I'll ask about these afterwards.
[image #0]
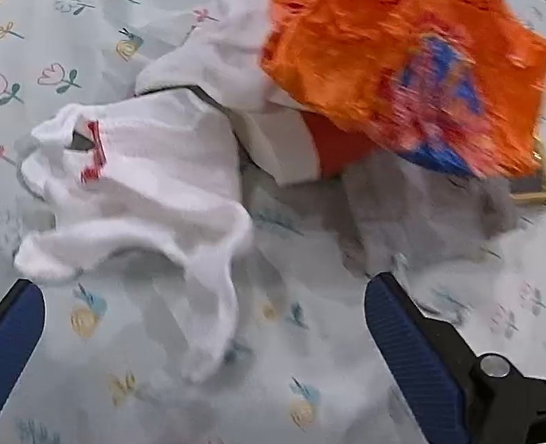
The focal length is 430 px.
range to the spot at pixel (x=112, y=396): 15.2 centimeters
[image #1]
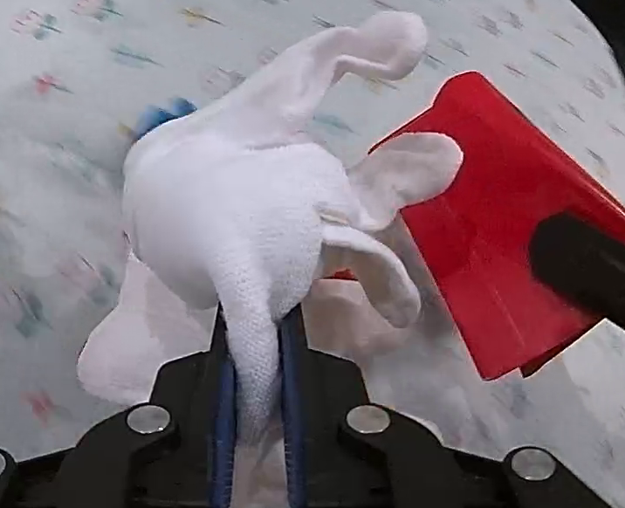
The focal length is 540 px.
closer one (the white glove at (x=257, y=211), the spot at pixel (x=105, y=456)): the spot at pixel (x=105, y=456)
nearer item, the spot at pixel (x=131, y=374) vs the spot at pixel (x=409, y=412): the spot at pixel (x=131, y=374)
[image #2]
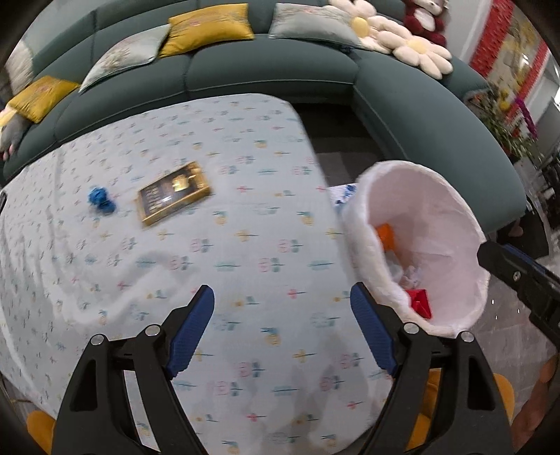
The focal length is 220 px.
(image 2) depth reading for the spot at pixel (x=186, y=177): 24.9 centimeters
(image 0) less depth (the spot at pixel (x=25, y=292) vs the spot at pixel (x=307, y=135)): the spot at pixel (x=25, y=292)
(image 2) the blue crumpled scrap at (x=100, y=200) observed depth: 22.2 centimeters
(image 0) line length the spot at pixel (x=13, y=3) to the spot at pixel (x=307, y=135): 18.3 centimeters
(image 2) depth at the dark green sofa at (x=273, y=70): 64.8 centimeters
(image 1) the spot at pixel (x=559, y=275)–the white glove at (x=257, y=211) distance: 8.4 centimeters
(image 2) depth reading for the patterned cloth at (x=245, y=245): 22.6 centimeters
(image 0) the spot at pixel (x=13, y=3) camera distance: 18.9 centimeters
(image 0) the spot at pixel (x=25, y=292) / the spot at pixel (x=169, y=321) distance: 7.7 centimeters
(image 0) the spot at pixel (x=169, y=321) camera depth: 16.8 centimeters
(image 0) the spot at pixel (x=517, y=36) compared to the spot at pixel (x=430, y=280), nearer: the spot at pixel (x=517, y=36)
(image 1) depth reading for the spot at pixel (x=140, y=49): 22.6 centimeters
